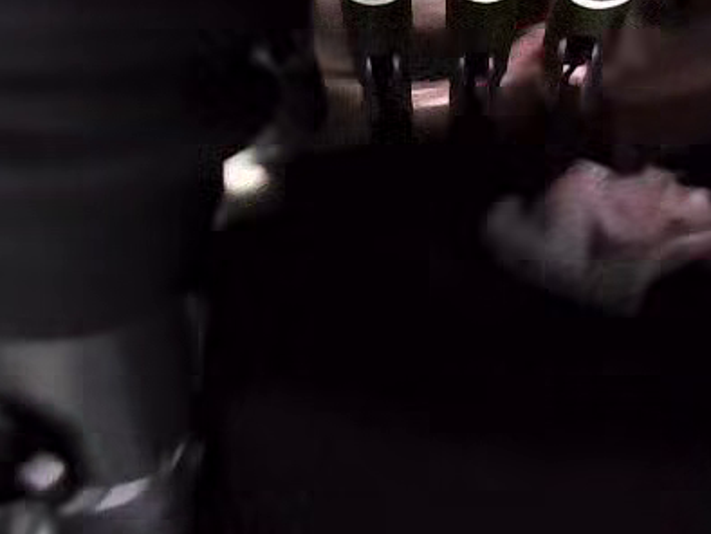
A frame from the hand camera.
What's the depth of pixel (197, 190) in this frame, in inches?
3.5 inches
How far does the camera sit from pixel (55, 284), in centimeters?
9.0 centimeters
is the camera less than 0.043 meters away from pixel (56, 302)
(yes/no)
no
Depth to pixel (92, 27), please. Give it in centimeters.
6.3 centimeters
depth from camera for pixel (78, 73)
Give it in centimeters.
6.6 centimeters
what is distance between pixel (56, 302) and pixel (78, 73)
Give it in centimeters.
4.1 centimeters
